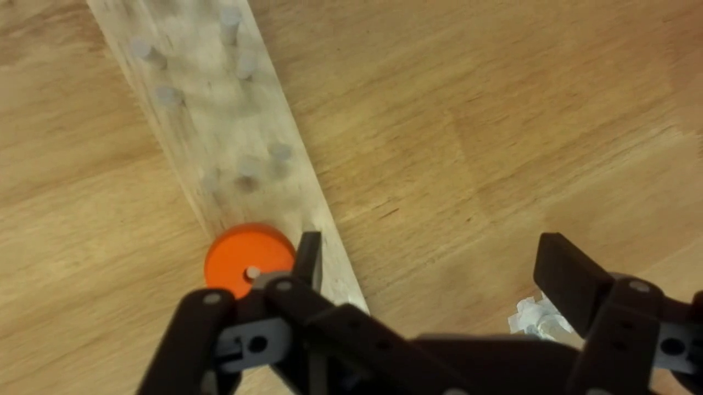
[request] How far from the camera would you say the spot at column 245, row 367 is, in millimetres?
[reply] approximately 115 millimetres
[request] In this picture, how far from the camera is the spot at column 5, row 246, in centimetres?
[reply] approximately 16.1 centimetres
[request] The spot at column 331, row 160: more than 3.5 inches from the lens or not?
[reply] yes
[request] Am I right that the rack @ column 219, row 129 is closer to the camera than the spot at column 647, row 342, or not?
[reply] no
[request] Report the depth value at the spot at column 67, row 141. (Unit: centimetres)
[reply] approximately 16.0 centimetres
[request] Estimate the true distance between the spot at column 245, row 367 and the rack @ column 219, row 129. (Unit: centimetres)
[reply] approximately 9.5 centimetres
